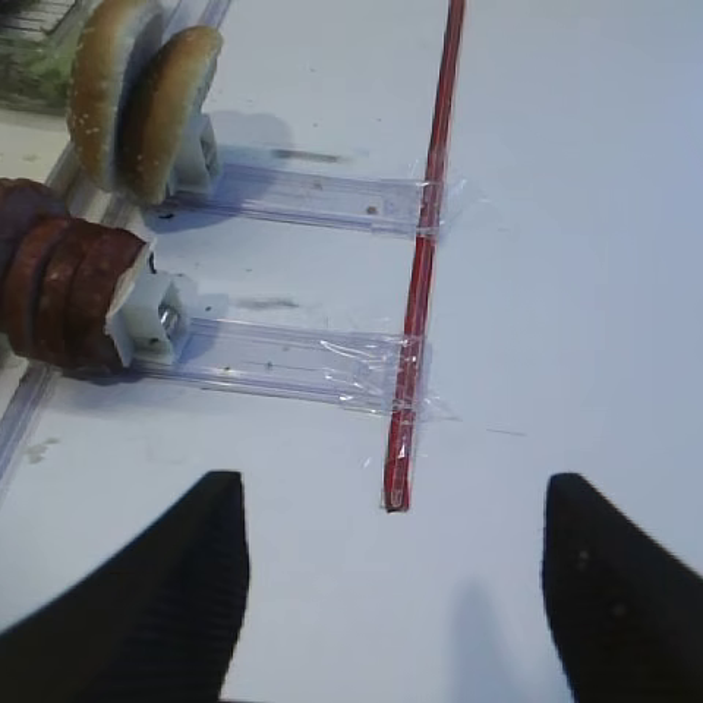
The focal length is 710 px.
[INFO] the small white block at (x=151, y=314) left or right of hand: Left
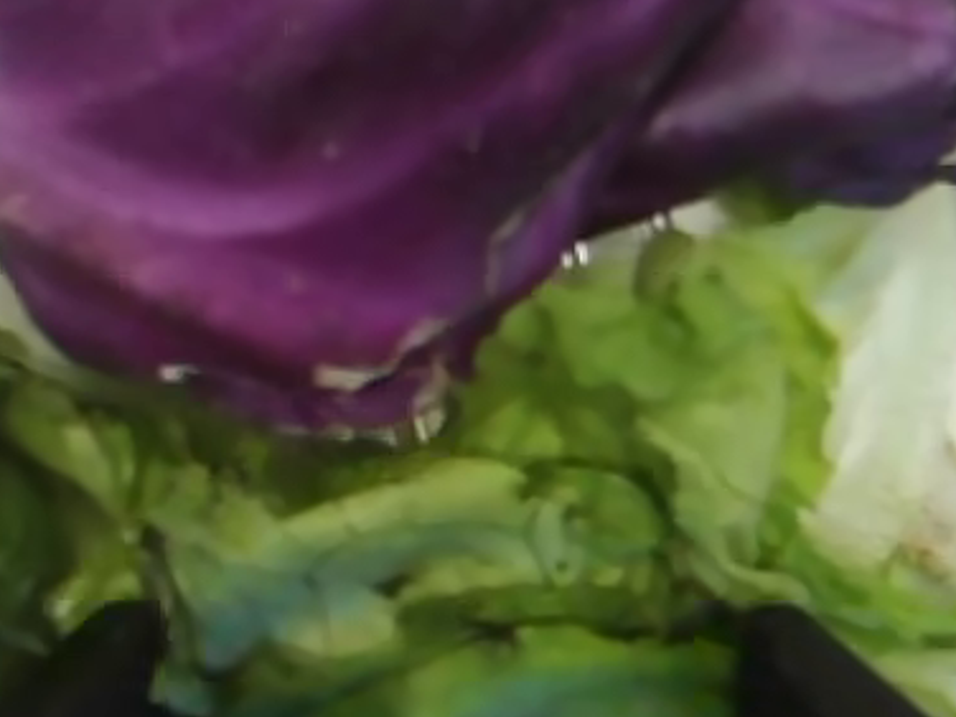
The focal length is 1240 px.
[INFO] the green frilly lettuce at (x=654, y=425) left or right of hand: Right
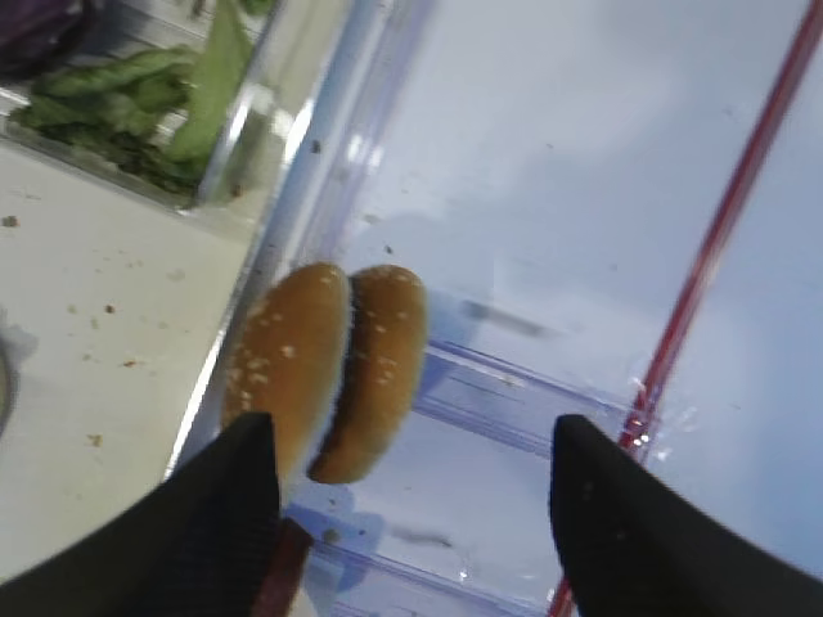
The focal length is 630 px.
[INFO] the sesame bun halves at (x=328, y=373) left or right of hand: Left
